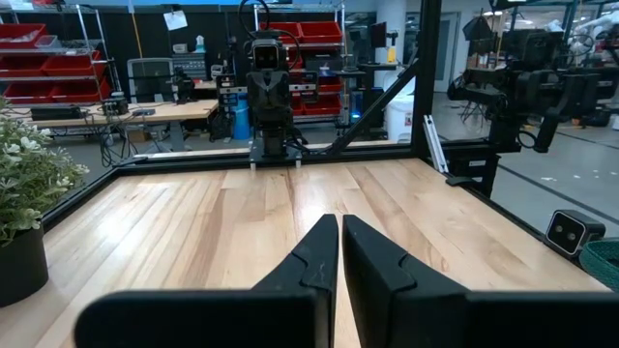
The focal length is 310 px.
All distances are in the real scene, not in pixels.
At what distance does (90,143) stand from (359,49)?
382.6cm

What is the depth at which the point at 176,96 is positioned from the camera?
262.3 cm

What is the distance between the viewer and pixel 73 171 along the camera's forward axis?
14.80 inches

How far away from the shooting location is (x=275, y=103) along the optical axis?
0.55m

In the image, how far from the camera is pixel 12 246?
329 mm

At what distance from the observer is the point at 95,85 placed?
434.6cm

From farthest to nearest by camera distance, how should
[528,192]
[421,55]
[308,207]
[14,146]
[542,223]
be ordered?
[528,192] > [542,223] > [421,55] > [308,207] > [14,146]

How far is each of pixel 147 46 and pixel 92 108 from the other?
3.08 meters

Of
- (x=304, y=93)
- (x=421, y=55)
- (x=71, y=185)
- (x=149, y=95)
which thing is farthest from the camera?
(x=149, y=95)

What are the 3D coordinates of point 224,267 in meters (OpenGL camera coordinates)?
(-0.111, -0.114, -0.396)

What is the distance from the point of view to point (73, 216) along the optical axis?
538 millimetres

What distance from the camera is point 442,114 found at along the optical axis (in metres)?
5.07

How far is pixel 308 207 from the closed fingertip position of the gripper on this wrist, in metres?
0.45

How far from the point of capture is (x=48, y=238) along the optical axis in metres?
0.47

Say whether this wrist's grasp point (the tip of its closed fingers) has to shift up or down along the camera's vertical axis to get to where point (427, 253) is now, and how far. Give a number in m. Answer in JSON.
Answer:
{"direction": "down", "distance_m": 0.083}

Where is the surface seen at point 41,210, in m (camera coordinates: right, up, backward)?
(-0.283, -0.035, -0.323)

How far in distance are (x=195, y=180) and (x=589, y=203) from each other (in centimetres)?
299.9

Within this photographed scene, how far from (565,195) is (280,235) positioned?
301.9 centimetres

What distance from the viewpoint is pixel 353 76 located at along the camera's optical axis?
168.53 inches

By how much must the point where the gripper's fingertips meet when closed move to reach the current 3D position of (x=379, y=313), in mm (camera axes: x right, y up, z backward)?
(4, -10, 44)

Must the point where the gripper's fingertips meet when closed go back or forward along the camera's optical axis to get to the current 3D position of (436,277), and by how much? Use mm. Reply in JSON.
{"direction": "back", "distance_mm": 47}

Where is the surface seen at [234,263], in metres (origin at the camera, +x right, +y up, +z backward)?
(-0.100, -0.111, -0.402)

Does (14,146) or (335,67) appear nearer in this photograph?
(14,146)

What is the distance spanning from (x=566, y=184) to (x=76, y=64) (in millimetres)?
5936

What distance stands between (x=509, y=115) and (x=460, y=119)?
177.57 inches

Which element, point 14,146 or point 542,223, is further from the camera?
point 542,223

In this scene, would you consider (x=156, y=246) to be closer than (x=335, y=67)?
Yes
